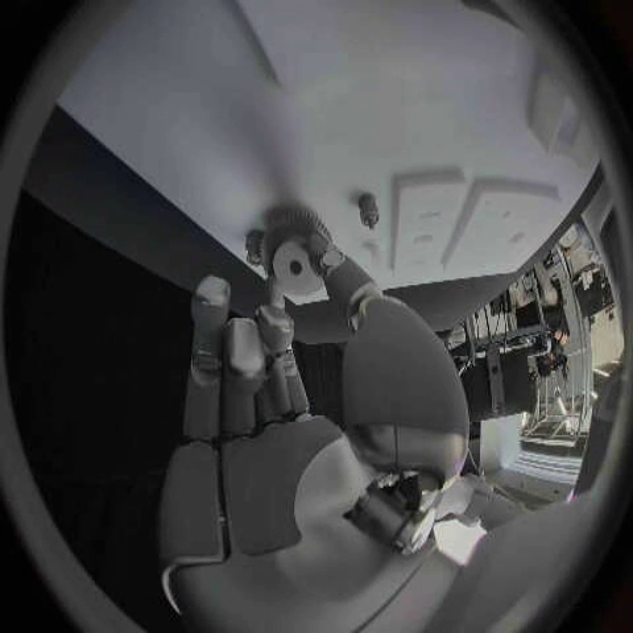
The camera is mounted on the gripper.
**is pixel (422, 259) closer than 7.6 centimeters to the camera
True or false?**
false

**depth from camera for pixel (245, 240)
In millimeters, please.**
about 150 millimeters

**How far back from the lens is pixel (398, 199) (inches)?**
about 4.2 inches

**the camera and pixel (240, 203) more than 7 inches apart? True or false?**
false

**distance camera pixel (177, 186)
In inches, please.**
about 3.7 inches

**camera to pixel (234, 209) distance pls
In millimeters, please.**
about 122 millimeters

